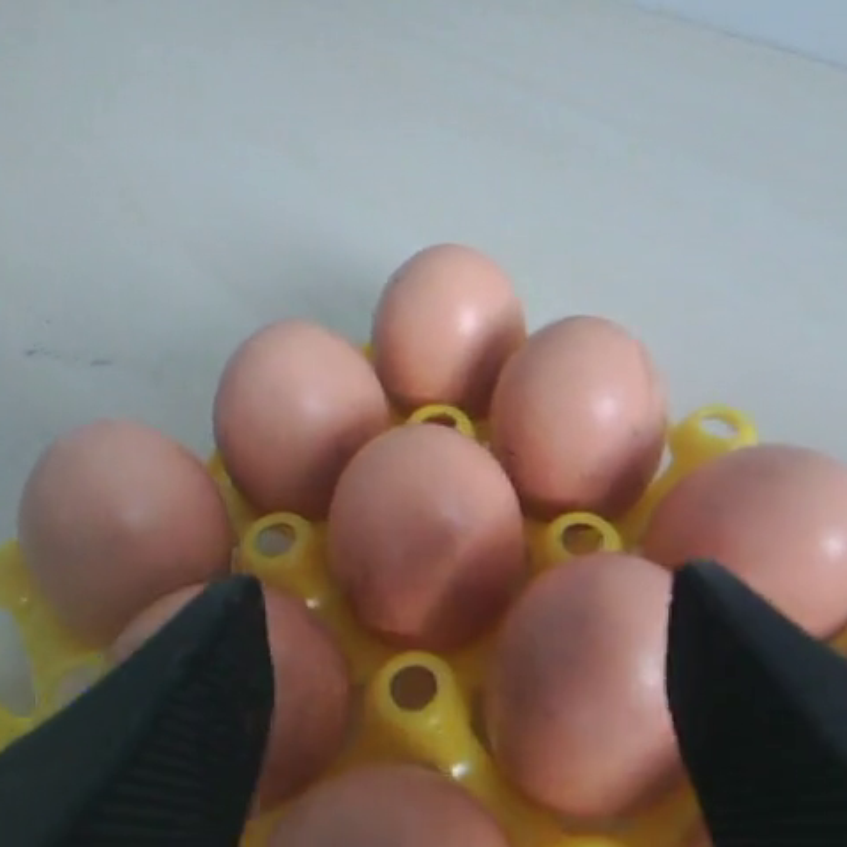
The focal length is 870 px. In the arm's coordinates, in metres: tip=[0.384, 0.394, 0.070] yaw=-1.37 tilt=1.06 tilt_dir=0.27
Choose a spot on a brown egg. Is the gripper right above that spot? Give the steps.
Brown egg: at (122, 513)
Spot straight below the gripper: (486, 751)
Offset right in the picture ≈ -0.074 m
Offset up in the picture ≈ 0.045 m
Picture right, in the arm's axes = (cos(yaw), sin(yaw)) = (cos(-1.37), sin(-1.37)) = (0.199, -0.980)
Picture up, in the arm's axes = (-sin(yaw), cos(yaw)) = (0.980, 0.199)
Move = offset right × picture right + offset up × picture up = -0.074 × (0.199, -0.980) + 0.045 × (0.980, 0.199) = (0.029, 0.081) m
New position = tip + move = (0.384, 0.394) + (0.029, 0.081) = (0.413, 0.475) m
Distance to move = √(0.029² + 0.081²) = 0.086 m
Lined up (within 0.02 m)? 0.086 ≥ 0.02, so no
